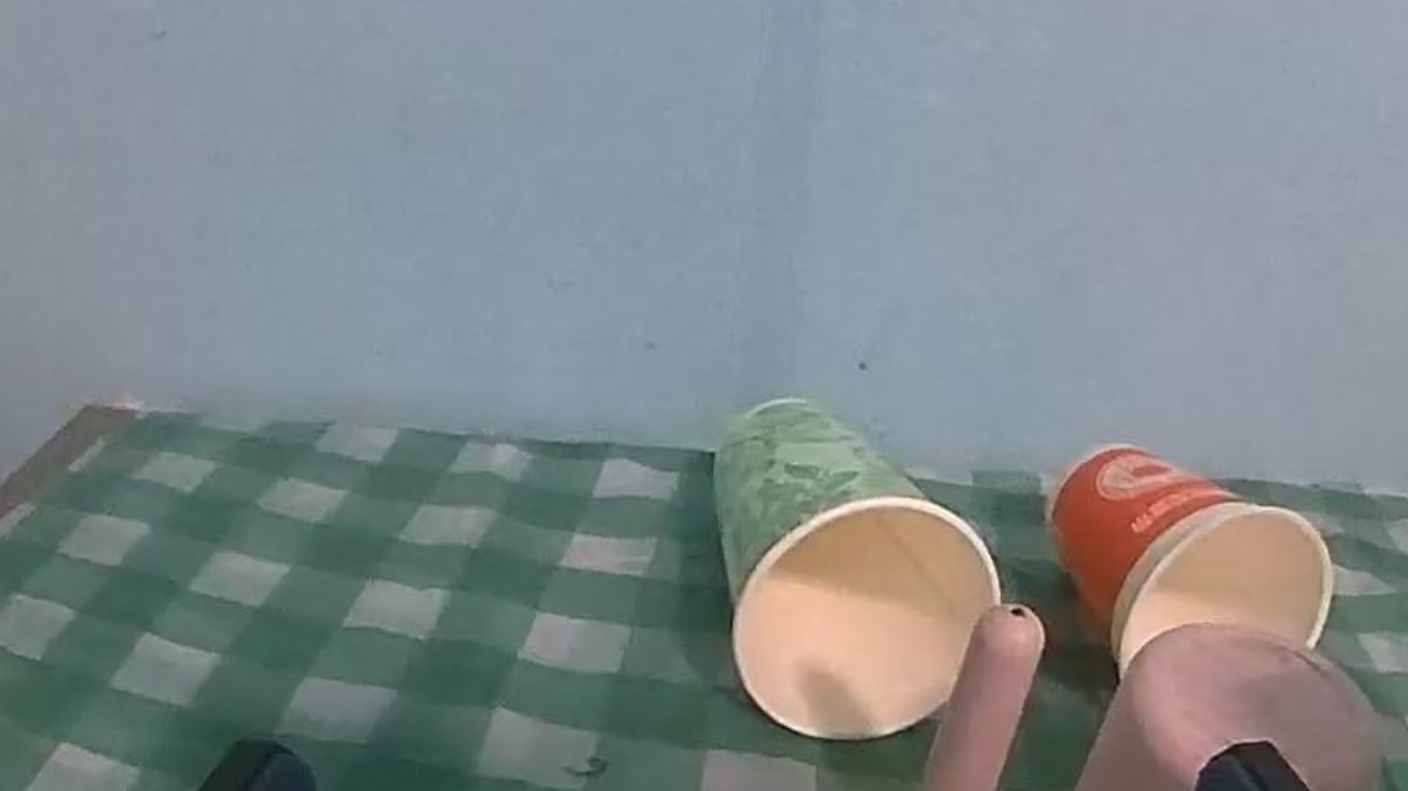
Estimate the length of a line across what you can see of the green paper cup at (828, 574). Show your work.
Physical size ≈ 8.1 cm
Endpoints: (741, 682), (907, 477)
Size in the image = √((907 − 741)² + (682 − 477)²) = 264 px
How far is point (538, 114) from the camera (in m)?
0.44
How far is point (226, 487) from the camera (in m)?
0.43
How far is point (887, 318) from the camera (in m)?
0.49
